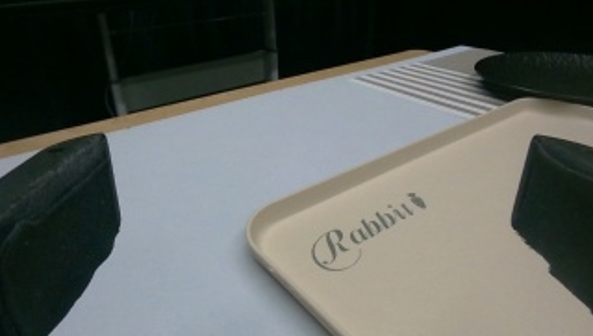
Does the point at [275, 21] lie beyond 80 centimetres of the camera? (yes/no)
Yes
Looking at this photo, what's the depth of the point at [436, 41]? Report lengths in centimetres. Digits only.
125.3
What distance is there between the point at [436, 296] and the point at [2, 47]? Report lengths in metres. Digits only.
1.746
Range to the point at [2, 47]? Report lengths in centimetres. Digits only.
142.8
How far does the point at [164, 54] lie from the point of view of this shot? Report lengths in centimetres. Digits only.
175.0
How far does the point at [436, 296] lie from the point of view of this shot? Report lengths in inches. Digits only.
8.4
